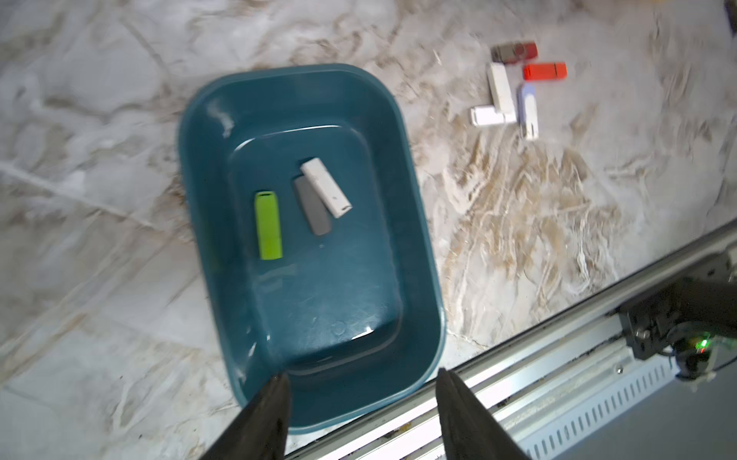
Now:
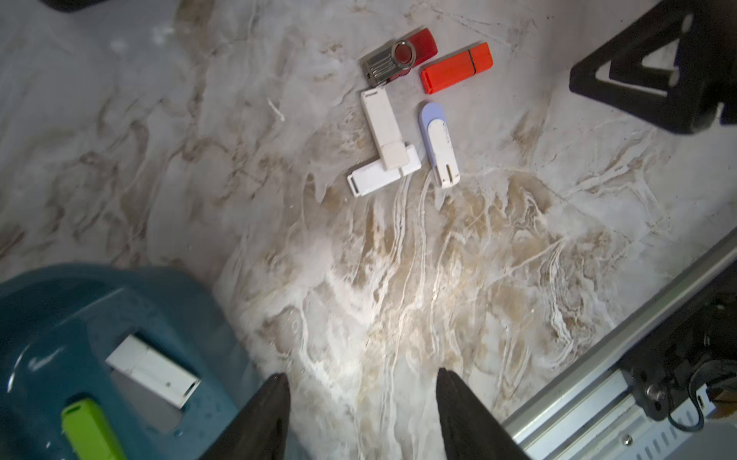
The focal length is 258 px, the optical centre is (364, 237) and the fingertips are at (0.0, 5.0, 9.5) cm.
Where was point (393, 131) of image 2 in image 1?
[507, 90]
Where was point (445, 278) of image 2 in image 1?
[515, 201]
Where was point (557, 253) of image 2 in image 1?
[586, 211]
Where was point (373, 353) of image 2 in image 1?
[460, 236]
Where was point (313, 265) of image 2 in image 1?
[436, 160]
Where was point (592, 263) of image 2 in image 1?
[608, 228]
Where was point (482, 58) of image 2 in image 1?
[561, 71]
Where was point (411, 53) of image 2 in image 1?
[523, 52]
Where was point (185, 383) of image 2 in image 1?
[343, 203]
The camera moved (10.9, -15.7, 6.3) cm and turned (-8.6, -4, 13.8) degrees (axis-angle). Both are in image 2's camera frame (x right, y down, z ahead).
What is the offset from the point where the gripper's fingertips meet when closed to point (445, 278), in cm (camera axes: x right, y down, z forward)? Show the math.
Match in image 1: (515, 201)
Lens distortion: small
Corrected for the turn = (515, 201) rotated by (8.6, 4, -13.8) degrees = (528, 117)
Parallax in y = 117 - 278 = -161 px
Pixels from centre = 117 - 237 = -120 px
Depth = (focal length * move down - pixels from centre * move ahead) / parallax = (258 * (-15.7) - (-120) * 6.3) / (-161) = (-4050.6 - (-756)) / (-161) = -3294.6 / (-161) = 20.5 cm
Right of the camera ≈ 6.4 cm
Down from the camera ≈ 3.0 cm
From the fingertips = (right, down, depth) - fingertips = (6.4, 3.0, 20.5) - (0.0, 5.0, 9.5) = (6.4, -2.0, 11.0) cm
Would closing now pinch that exact spot? no
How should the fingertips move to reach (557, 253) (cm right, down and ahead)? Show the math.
Match in image 1: (586, 211)
Lens distortion: small
Corrected for the turn = (586, 211) rotated by (8.6, 4, -13.8) degrees = (611, 107)
Parallax in y = 107 - 253 = -146 px
Pixels from centre = 107 - 237 = -130 px
Depth = (focal length * move down - pixels from centre * move ahead) / parallax = (258 * (-15.7) - (-130) * 6.3) / (-146) = (-4050.6 - (-819)) / (-146) = -3231.6 / (-146) = 22.1 cm
Right of the camera = (x - centre x) * depth / focal length = (557 - 364) * 22.1 / 258 = 16.5 cm
Down from the camera = (y - centre y) * depth / focal length = (253 - 237) * 22.1 / 258 = 1.4 cm
From the fingertips = (right, down, depth) - fingertips = (16.5, 1.4, 22.1) - (0.0, 5.0, 9.5) = (16.5, -3.6, 12.6) cm
Would closing now pinch that exact spot? no
